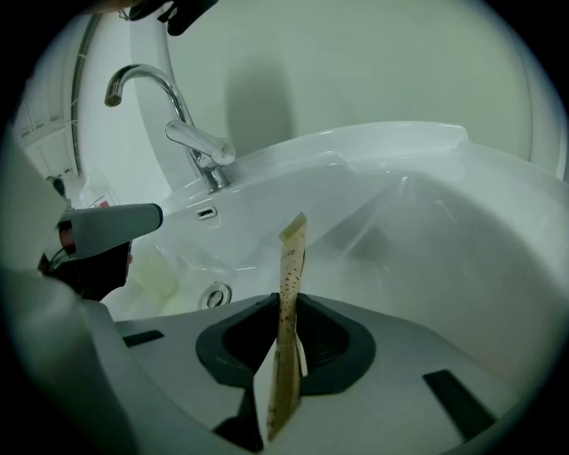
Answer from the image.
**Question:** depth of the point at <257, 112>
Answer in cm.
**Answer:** 28.6 cm.

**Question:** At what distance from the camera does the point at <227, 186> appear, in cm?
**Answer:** 23.5 cm.

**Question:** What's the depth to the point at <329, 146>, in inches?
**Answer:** 7.4 in.

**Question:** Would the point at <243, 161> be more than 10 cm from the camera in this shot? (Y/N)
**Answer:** Y.

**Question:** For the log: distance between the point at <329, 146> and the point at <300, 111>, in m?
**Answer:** 0.183 m.

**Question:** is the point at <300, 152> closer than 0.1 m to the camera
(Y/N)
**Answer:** N.

